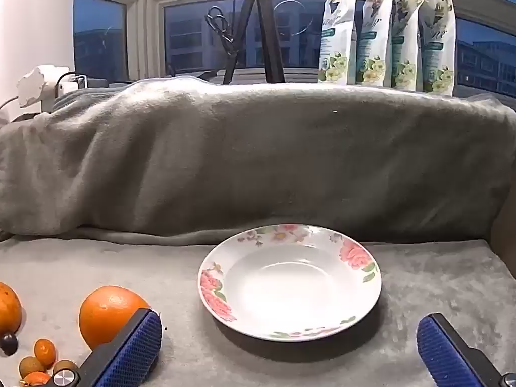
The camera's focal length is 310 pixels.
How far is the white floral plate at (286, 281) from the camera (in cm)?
29.5
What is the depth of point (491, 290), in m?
0.29
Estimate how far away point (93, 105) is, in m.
0.33
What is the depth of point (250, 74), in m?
0.98
